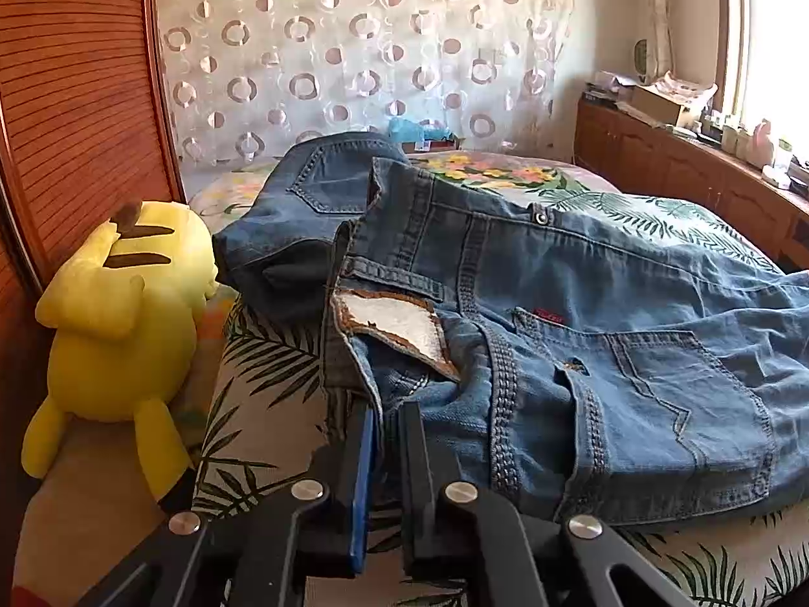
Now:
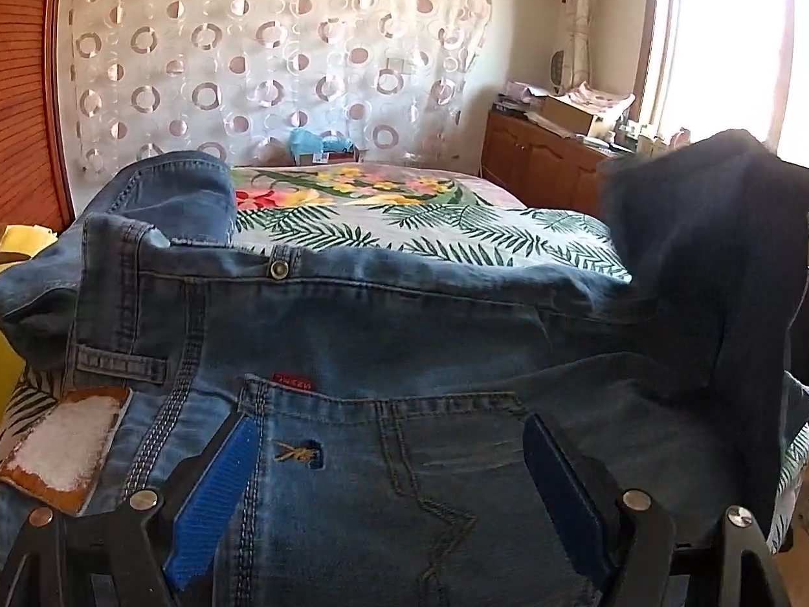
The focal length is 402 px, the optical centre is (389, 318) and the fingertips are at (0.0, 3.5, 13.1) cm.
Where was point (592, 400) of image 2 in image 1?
[738, 341]
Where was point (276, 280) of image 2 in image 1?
[540, 225]
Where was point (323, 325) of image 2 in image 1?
[566, 271]
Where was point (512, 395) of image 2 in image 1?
[692, 334]
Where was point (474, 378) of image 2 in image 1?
[660, 322]
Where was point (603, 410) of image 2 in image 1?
[748, 348]
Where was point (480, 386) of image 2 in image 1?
[669, 327]
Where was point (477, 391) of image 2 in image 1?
[670, 329]
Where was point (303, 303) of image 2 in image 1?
[553, 250]
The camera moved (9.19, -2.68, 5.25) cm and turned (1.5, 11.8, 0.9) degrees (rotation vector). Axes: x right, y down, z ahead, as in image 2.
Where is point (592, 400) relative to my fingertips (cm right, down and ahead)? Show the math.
In image 1: (738, 341)
Lens distortion: too large to triangulate
Estimated depth ≈ 20.2 cm
Right of the camera ≈ 11.5 cm
Down from the camera ≈ 4.6 cm
Offset = (right, down, depth) - fingertips = (11.5, 4.6, 20.2) - (0.0, 3.5, 13.1) = (11.5, 1.1, 7.1) cm
If I closed now, would that point be between the fingertips? no
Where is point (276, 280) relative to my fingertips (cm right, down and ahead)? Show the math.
In image 1: (540, 225)
Lens distortion: too large to triangulate
Estimated depth ≈ 18.3 cm
Right of the camera ≈ -5.3 cm
Down from the camera ≈ -1.8 cm
Offset = (right, down, depth) - fingertips = (-5.3, -1.8, 18.3) - (0.0, 3.5, 13.1) = (-5.3, -5.3, 5.2) cm
If I closed now, would that point be between the fingertips? no
